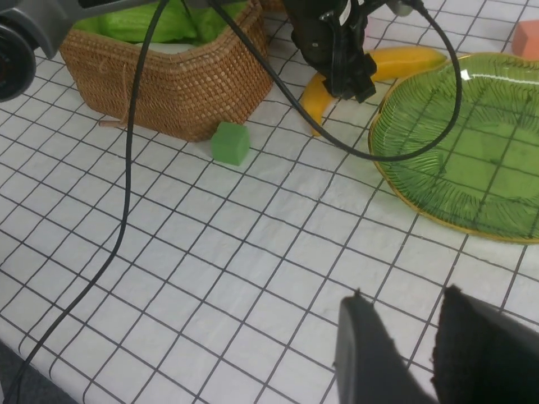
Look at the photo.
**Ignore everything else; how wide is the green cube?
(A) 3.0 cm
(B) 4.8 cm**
B

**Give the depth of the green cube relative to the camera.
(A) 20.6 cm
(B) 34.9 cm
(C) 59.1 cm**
C

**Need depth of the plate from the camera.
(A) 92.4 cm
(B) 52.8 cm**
B

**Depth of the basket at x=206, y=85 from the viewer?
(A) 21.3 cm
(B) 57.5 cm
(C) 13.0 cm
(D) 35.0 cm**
B

